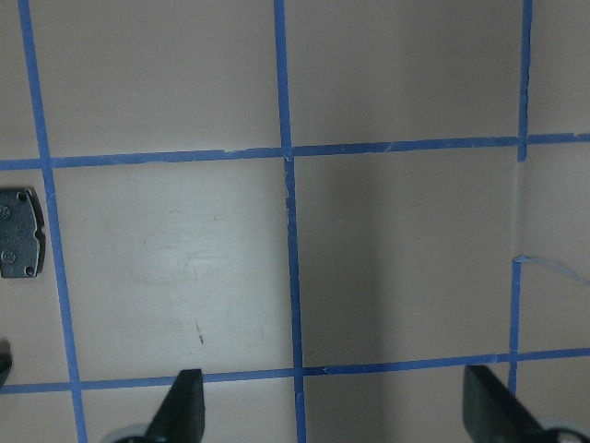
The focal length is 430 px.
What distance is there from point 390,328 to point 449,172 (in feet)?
0.58

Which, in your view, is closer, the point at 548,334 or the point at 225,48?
the point at 225,48

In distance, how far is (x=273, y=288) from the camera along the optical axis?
1.490 feet

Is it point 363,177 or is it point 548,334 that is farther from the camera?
point 548,334

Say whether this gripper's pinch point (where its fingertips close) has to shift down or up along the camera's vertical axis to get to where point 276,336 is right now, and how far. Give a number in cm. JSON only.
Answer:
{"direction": "down", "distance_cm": 6.5}

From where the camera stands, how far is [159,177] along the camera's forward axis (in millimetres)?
430

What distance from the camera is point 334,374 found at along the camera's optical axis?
47.3 cm

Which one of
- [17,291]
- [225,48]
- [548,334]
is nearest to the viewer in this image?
[225,48]

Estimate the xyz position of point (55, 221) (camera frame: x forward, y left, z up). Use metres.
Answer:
(0.432, 0.244, 0.002)

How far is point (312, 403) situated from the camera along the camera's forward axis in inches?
18.80

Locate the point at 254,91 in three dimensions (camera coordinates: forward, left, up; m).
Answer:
(0.421, 0.042, 0.129)

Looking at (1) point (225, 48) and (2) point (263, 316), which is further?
(2) point (263, 316)

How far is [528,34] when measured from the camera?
42.3 centimetres

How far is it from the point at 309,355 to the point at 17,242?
0.32 meters

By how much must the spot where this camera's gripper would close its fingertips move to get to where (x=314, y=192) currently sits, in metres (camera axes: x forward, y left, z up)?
(0.279, -0.005, 0.089)

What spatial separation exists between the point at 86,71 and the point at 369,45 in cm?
27.5

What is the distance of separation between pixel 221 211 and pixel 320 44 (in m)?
0.19

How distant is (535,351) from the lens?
1.572ft

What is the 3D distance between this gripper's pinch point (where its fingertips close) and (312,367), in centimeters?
32.6

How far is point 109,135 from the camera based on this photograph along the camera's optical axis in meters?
0.42

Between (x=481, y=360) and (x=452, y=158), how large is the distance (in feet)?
0.75

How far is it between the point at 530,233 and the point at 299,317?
0.26 meters

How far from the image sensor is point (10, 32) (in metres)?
0.40

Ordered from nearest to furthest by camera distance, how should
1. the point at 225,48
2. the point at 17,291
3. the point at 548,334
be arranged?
the point at 225,48 < the point at 17,291 < the point at 548,334

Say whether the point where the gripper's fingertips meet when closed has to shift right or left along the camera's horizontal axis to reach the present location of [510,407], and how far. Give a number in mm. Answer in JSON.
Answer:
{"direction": "right", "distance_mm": 46}

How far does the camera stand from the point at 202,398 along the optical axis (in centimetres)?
14.5

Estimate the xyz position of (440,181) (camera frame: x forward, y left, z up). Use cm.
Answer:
(44.3, -14.8, 4.3)
